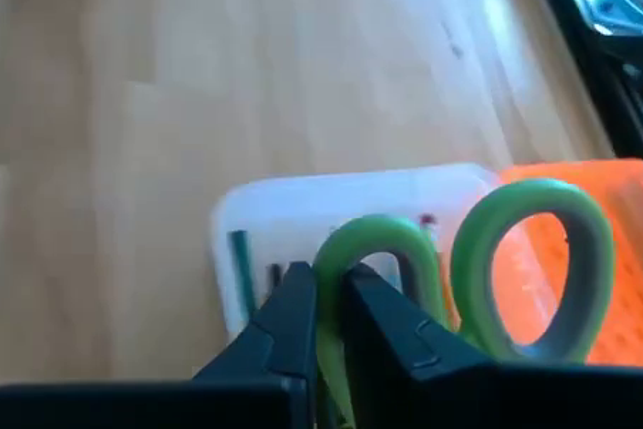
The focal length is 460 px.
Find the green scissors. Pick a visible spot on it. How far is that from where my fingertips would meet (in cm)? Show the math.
Where the fingertips would meet: pixel (321, 280), depth ≈ 10.9 cm
Green scissors: pixel (374, 234), depth ≈ 9.9 cm
Forward = object depth - fingertip depth = 9.9 - 10.9 = -1.0 cm
Right of the fingertips ≈ 1.0 cm
Down from the fingertips ≈ -1.2 cm
Distance = √(forward² + right² + down²) = √((-1.0)² + 1.0² + (-1.2)²) = 1.9 cm
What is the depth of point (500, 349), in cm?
10.2
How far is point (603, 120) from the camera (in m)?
0.316
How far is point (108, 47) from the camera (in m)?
0.213
